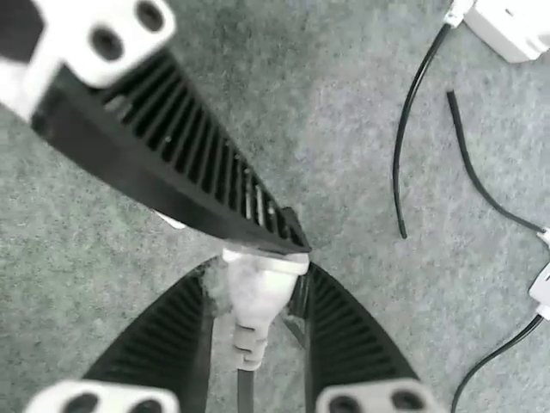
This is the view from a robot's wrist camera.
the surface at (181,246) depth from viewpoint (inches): 8.5
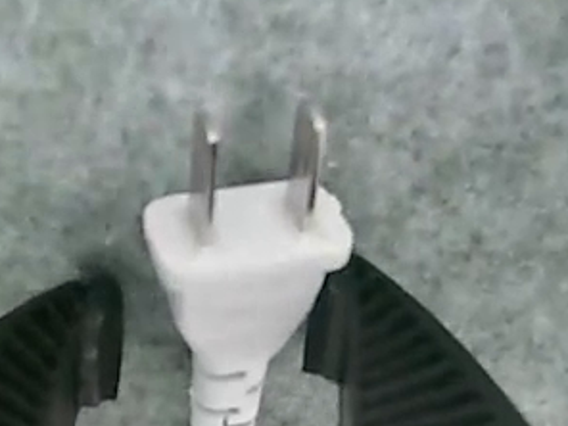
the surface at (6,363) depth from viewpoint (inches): 4.1
